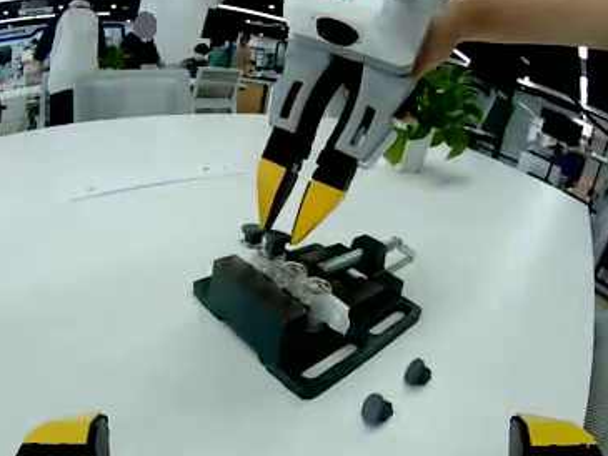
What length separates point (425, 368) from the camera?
8.47 inches

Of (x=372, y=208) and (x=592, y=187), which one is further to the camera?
(x=592, y=187)

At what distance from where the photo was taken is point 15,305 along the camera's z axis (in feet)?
0.677

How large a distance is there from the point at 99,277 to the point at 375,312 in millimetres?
237

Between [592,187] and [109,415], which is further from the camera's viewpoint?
[592,187]

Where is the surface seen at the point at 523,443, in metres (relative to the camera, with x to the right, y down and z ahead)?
(0.067, 0.062, 0.075)

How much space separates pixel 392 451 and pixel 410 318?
13.0 centimetres

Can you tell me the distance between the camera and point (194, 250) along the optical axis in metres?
0.330

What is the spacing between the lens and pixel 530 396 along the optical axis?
214 millimetres

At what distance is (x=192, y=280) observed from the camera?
286mm

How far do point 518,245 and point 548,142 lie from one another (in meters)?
4.208

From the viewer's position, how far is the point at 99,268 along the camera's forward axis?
274 mm

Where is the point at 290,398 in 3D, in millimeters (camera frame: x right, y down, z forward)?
(-8, 101, 192)

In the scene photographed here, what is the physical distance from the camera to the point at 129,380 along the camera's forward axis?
17.8 cm

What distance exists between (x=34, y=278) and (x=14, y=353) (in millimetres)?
94

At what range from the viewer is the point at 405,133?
736 millimetres

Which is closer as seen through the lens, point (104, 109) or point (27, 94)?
point (104, 109)
